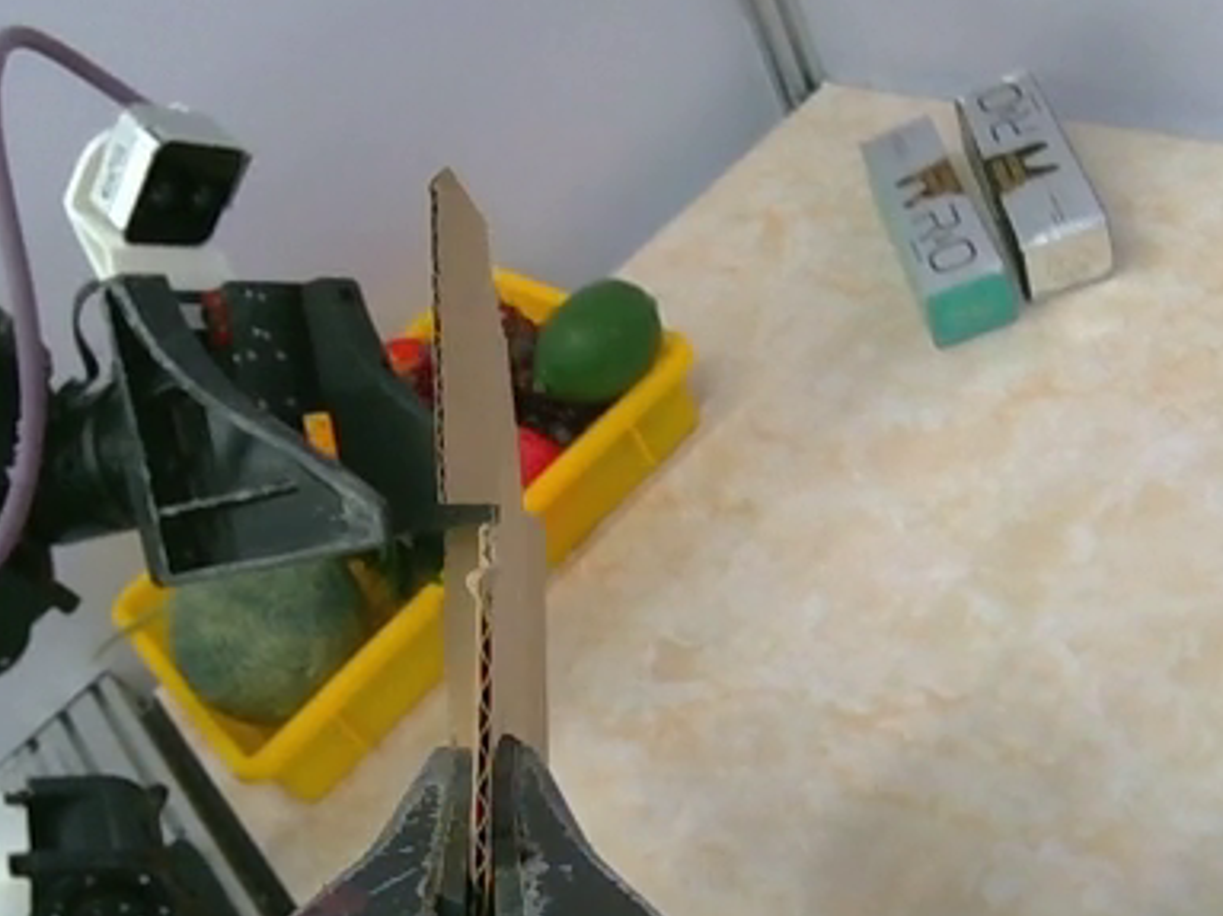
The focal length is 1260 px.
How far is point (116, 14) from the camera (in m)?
0.754
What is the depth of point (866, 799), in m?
0.580
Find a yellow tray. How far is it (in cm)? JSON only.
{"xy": [653, 419], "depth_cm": 76.2}
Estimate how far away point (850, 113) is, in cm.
94.8
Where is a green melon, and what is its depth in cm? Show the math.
Position in the image: (253, 636)
Edge pixels: (174, 662), (360, 632)
Size in the image = sqrt((360 - 174)^2 + (662 - 632)^2) = 188 px
Physical size ≈ 10.9 cm
Depth = focal length * physical size / size in the image = 1260 * 10.9 / 188 = 73.1 cm
